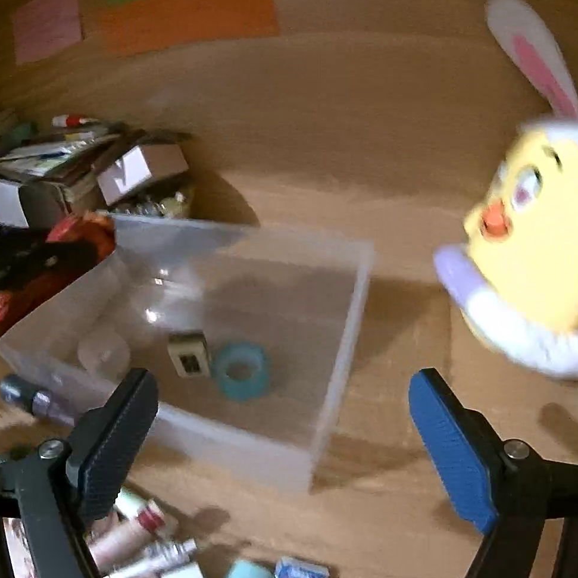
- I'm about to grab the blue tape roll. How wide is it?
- 1.7 in
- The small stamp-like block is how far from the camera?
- 9.7 in
